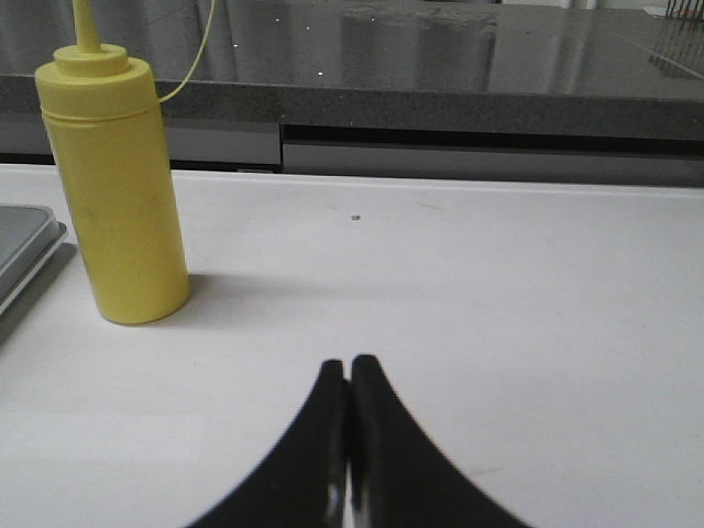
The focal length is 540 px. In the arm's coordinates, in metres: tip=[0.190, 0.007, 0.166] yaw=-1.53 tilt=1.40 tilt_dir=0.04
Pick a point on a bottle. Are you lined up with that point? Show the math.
Bottle: pixel (101, 110)
Spot straight below the gripper: below the picture
Gap right in the picture ≈ -0.134 m
Gap up in the picture ≈ 0.199 m
Picture right, in the arm's axes = (cos(yaw), sin(yaw)) = (cos(-1.53), sin(-1.53)) = (0.041, -0.999)
Picture up, in the arm's axes = (-sin(yaw), cos(yaw)) = (0.999, 0.041)
Move = gap right × picture right + gap up × picture up = -0.134 × (0.041, -0.999) + 0.199 × (0.999, 0.041) = (0.193, 0.142) m
Goal = tip + move = (0.190, 0.007) + (0.193, 0.142) = (0.383, 0.149) m
Distance to move = √(0.193² + 0.142²) = 0.240 m
Lined up (within 0.02 m)? 0.240 ≥ 0.02, so no
